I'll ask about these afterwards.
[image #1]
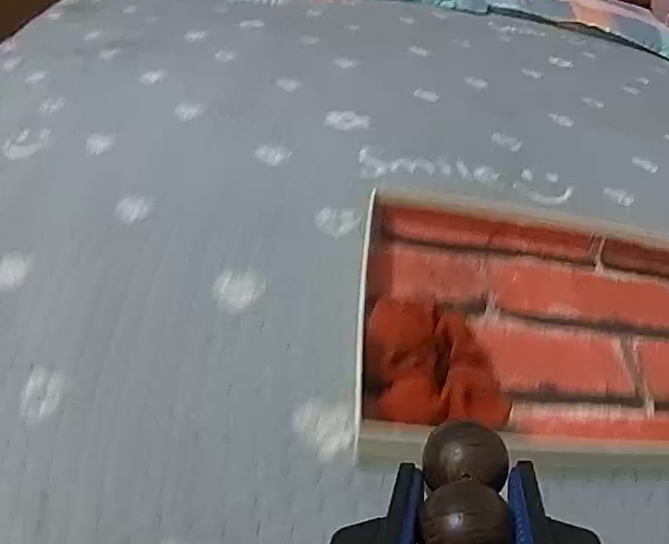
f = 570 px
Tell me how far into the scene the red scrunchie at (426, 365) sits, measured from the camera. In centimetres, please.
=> 32.4
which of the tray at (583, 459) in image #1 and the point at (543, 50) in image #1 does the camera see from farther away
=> point at (543, 50) in image #1
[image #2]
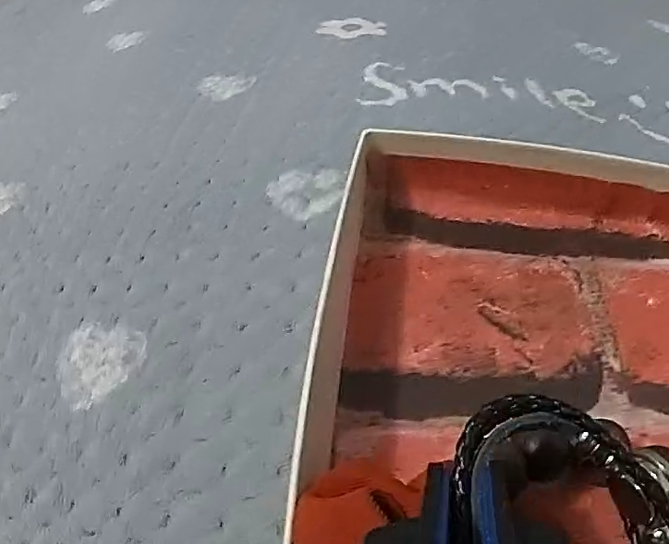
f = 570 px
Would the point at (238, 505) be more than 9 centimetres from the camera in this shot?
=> yes
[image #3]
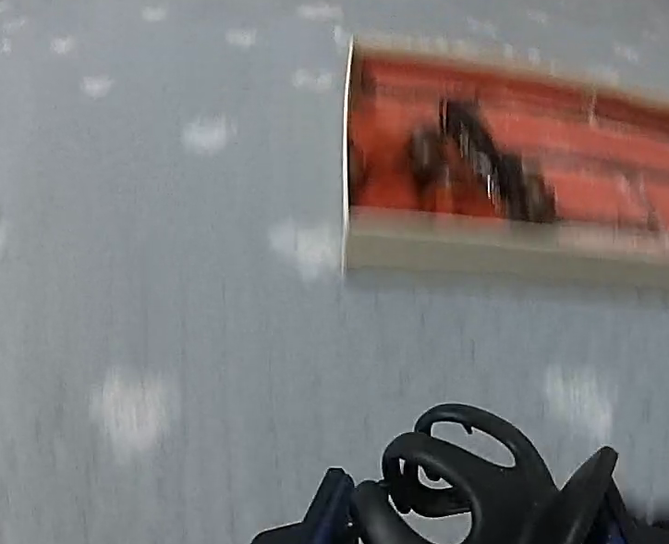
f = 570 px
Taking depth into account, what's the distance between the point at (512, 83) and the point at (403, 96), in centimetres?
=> 9.6
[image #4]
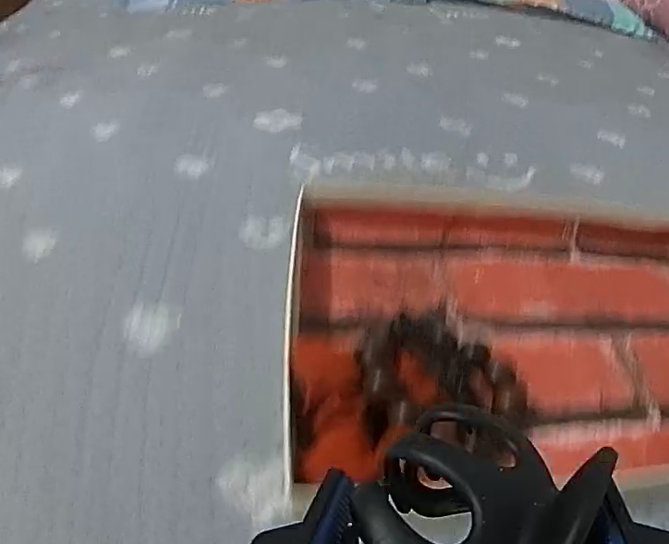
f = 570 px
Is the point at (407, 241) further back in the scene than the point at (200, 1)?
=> no
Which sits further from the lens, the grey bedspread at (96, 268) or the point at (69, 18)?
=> point at (69, 18)
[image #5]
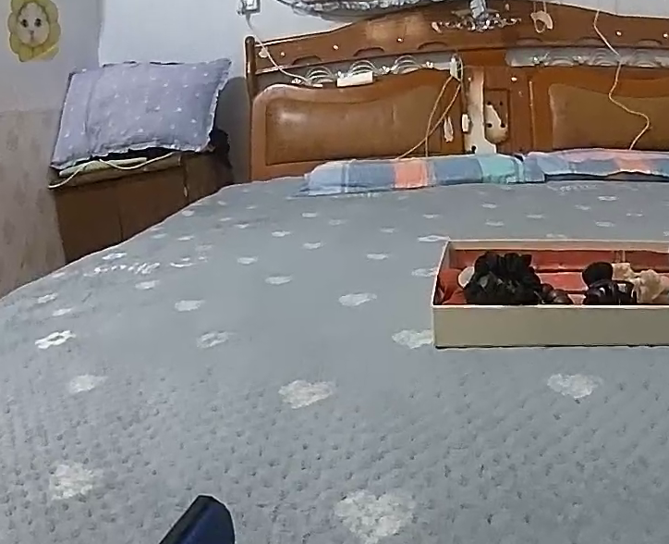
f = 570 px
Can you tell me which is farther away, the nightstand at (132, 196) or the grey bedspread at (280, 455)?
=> nightstand
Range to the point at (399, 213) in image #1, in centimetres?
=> 47.9
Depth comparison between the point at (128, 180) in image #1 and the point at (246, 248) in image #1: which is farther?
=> point at (128, 180) in image #1
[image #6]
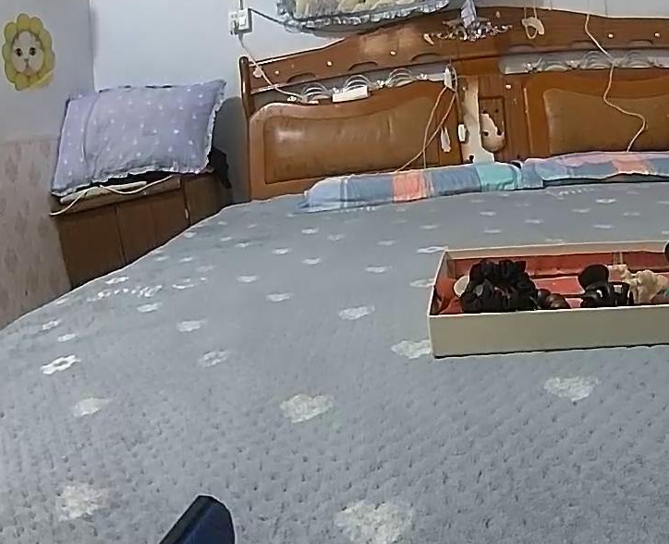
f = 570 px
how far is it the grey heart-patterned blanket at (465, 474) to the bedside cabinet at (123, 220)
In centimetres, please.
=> 191.0
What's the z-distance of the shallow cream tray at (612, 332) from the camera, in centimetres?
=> 41.3
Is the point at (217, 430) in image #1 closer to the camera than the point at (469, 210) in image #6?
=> yes
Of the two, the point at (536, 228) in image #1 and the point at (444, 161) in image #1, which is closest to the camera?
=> point at (536, 228) in image #1
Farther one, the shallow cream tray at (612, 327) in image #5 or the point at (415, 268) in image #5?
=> point at (415, 268) in image #5
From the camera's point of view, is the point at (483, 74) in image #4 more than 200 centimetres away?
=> no
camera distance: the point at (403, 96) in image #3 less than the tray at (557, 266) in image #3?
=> no
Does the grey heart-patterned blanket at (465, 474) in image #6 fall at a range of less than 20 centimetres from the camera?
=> no
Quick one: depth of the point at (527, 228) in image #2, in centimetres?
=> 23.5
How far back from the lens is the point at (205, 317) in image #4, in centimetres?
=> 35.3
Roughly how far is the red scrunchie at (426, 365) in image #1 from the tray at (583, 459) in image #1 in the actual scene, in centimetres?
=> 10.7
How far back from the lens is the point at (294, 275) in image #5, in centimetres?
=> 73.7
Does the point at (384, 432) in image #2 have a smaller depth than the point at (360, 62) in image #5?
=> yes
